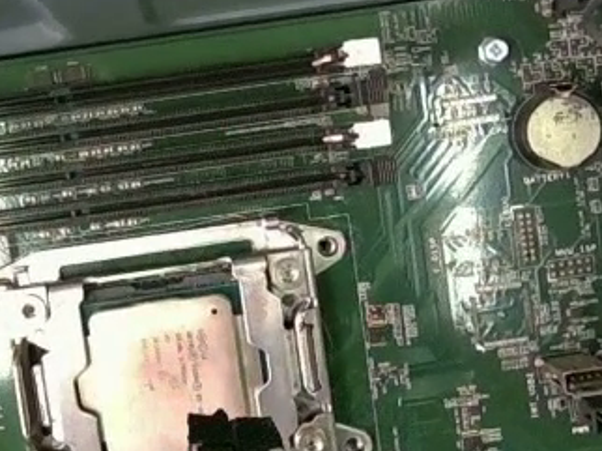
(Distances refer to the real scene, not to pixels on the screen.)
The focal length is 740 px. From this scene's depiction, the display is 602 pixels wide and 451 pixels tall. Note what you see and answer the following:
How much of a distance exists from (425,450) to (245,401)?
0.053 metres

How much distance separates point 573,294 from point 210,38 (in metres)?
0.123

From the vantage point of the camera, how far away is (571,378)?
0.209 metres

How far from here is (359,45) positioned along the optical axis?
0.612 ft

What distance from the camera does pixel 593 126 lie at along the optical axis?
0.687ft

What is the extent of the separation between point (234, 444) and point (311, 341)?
0.205 ft

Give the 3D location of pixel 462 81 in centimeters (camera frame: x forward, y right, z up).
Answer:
(20.9, 4.4, 4.0)

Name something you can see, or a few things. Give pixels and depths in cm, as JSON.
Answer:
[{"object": "cpu", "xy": [159, 367], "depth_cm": 19.6}]

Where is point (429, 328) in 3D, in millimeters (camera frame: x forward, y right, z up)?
(215, 34, -28)

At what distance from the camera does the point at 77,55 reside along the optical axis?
190 millimetres

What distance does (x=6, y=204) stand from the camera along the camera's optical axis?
19.2 centimetres

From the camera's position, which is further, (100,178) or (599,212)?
(599,212)

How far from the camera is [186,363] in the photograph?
19.7cm

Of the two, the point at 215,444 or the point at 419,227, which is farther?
the point at 419,227

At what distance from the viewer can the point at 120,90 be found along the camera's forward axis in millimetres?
193

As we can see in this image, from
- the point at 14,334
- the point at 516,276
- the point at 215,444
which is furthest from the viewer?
the point at 516,276

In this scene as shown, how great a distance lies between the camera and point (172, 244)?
0.200 meters

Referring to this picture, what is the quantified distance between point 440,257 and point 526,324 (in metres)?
0.031
